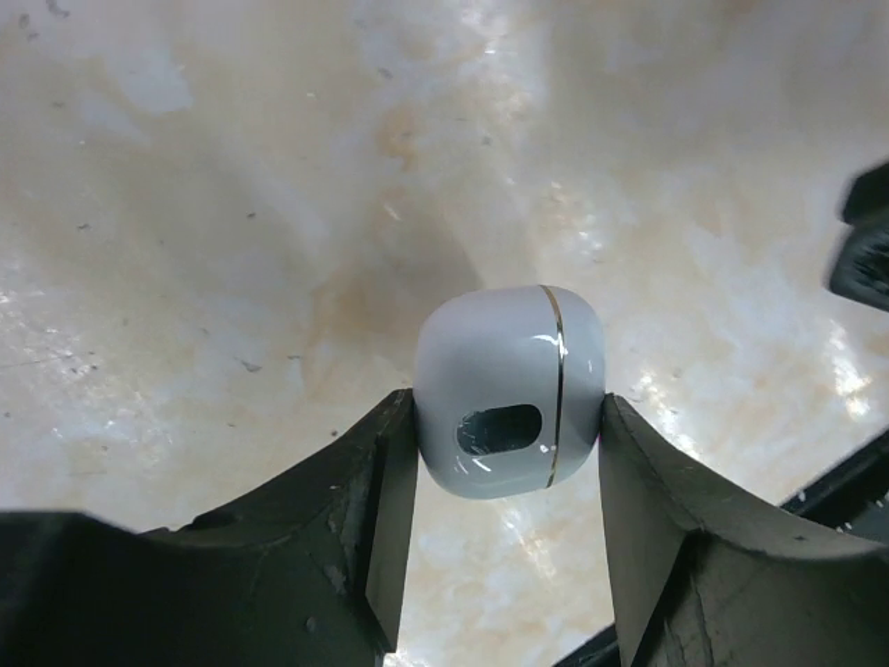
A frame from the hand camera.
Prompt: Jaw opening for the tiny white earbud? Tell me briefly.
Response: Just about 4.2 cm.

Prompt: Tell me the distance from the viewpoint to the tiny white earbud. Tell me briefly.
Response: Looks like 12.7 cm.

